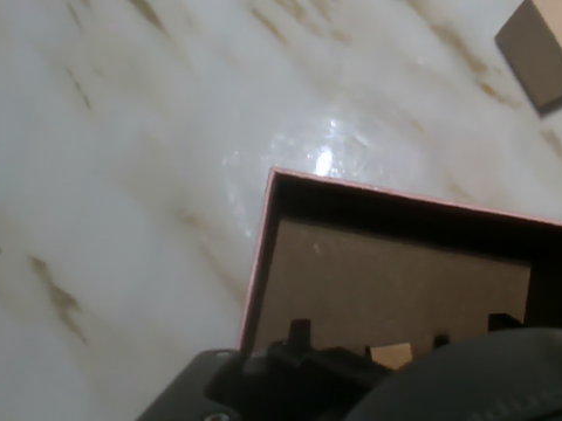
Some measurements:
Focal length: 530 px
the depth at the point at <219, 316>? Use a full sentence. -> The camera's distance to the point at <219, 316> comes out to 29.2 centimetres.
How far from the camera would you say the point at <401, 223> is? Use a full sentence. -> Measured from the camera, the point at <401, 223> is 28.4 centimetres away.
Range to the point at <8, 303>? Use a full sentence. -> Measured from the camera, the point at <8, 303> is 29.8 centimetres away.
In this picture, how far from the camera is the point at <370, 331>? Use a full sentence. -> The point at <370, 331> lies at roughly 28.5 centimetres from the camera.
Checking: how far is the point at <100, 325> from the point at <8, 303>? Use a full sentence. -> The distance of the point at <100, 325> from the point at <8, 303> is about 5.1 centimetres.
Could you estimate how far the point at <100, 325> is from the camera? Use a full sentence. -> The camera is separated from the point at <100, 325> by 29.4 centimetres.
